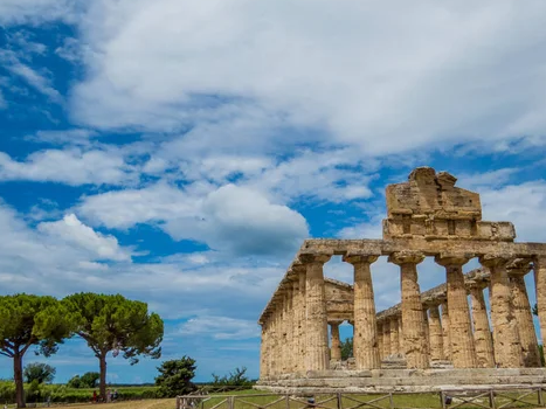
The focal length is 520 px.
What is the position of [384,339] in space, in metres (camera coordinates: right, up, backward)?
(10.69, -12.99, -50.21)

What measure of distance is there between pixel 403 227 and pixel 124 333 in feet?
109

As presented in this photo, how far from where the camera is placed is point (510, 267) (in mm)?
30711

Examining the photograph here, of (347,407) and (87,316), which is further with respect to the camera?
(87,316)

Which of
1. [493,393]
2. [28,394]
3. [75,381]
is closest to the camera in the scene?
[493,393]

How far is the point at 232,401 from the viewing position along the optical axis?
764 inches

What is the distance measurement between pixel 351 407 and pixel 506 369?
992 cm

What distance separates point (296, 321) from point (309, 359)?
17.0ft

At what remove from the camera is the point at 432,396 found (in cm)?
2221

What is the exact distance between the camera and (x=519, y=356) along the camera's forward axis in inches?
1103

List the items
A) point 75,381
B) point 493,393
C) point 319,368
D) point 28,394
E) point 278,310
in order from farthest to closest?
1. point 75,381
2. point 28,394
3. point 278,310
4. point 319,368
5. point 493,393

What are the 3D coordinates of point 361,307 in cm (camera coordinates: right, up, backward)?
(464, -540, -2721)

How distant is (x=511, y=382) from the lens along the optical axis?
2508cm

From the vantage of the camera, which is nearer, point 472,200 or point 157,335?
point 472,200

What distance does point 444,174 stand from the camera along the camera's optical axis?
29187 mm

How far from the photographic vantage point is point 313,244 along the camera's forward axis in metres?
27.5

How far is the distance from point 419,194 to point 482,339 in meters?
11.8

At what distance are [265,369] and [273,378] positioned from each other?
11.7 metres

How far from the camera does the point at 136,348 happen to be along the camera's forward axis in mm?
52399

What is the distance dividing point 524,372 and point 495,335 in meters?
3.16

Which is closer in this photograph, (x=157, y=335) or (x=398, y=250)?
(x=398, y=250)

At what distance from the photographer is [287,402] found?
1987cm

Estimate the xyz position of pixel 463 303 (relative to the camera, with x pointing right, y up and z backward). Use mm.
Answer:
(10388, -5391, -28377)
